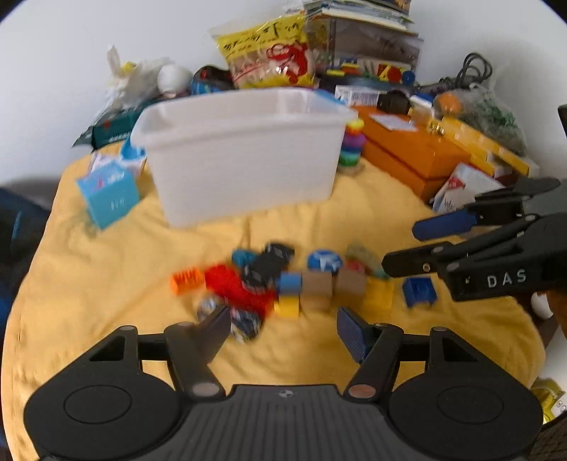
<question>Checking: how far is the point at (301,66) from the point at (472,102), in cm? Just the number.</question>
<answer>39.4</answer>
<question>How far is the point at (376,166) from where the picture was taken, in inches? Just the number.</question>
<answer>18.4</answer>
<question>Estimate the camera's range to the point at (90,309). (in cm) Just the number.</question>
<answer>21.8</answer>
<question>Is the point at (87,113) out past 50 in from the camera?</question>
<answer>No</answer>
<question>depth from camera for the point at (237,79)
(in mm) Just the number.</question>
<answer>557</answer>
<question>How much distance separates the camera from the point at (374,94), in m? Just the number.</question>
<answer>0.480</answer>
